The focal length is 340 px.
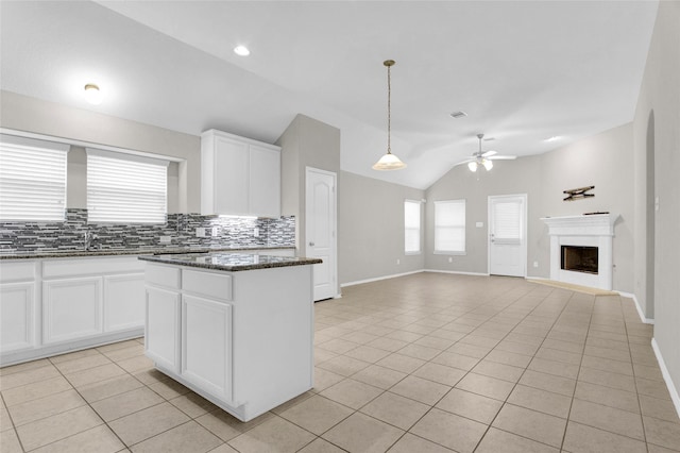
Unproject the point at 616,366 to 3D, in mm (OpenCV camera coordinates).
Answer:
(2434, 1228, 3012)

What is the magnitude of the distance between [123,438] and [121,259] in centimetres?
223

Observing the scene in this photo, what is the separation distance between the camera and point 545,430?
204cm

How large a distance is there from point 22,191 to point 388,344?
4.20 metres

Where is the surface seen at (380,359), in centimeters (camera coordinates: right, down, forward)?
(38, 123, 315)

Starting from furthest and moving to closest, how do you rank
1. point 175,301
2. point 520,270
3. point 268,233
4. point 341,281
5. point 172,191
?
point 520,270 > point 341,281 > point 268,233 > point 172,191 > point 175,301

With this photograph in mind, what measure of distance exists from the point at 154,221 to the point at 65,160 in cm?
120

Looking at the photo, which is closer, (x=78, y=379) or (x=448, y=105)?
(x=78, y=379)

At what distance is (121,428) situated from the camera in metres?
2.07

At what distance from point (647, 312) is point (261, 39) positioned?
5765mm

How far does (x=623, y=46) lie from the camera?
12.1 feet

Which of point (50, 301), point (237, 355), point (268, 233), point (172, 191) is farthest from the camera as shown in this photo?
point (268, 233)

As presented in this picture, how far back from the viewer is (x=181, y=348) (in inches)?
99.1

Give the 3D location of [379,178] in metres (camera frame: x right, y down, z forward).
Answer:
(0.96, -1.17, 8.28)

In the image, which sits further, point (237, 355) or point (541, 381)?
point (541, 381)

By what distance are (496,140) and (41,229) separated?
7666 mm

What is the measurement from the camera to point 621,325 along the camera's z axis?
4301mm

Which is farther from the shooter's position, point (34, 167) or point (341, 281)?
point (341, 281)

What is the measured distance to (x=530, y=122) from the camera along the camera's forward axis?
6.10m

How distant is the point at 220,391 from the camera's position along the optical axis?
2168 mm

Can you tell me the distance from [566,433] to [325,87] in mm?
4447

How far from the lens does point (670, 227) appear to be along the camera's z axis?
260cm

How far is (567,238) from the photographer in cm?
752
